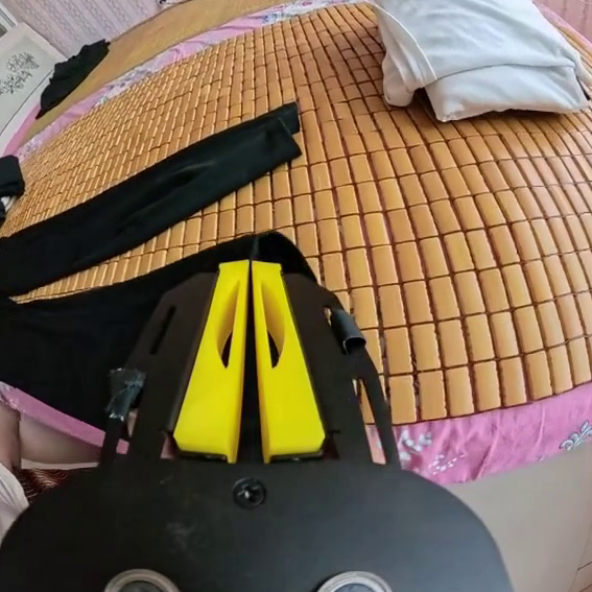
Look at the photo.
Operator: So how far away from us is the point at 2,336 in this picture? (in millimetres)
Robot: Close to 338 millimetres.
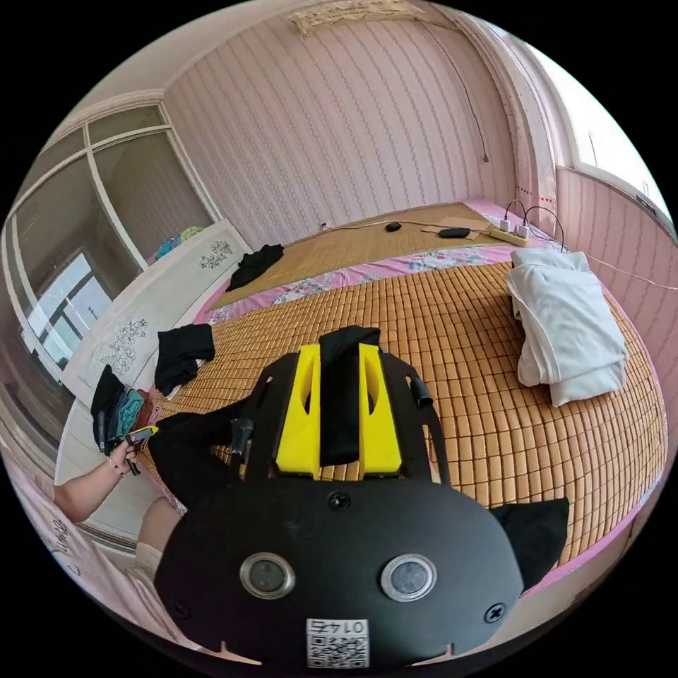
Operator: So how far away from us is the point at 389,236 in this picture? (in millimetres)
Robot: Close to 848 millimetres.
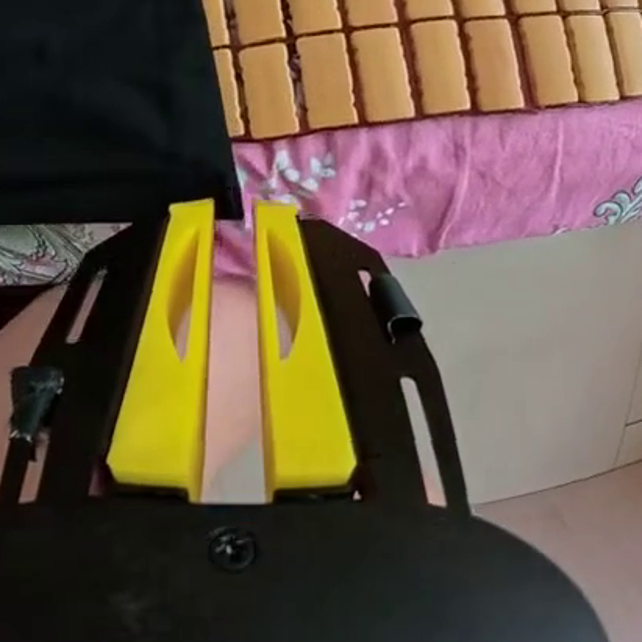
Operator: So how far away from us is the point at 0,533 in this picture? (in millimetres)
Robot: Close to 46 millimetres.
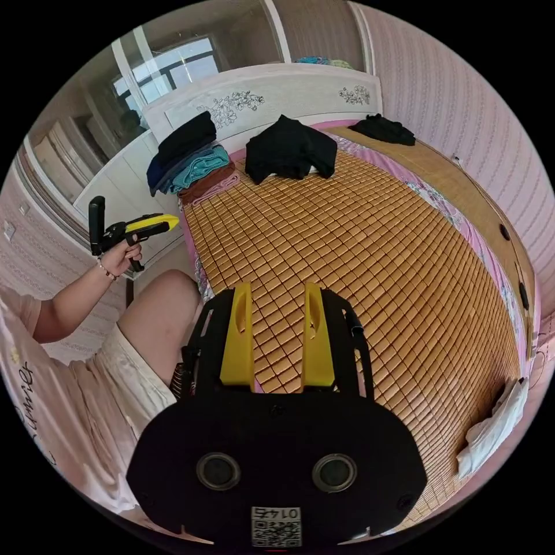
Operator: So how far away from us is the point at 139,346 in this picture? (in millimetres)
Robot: Close to 254 millimetres.
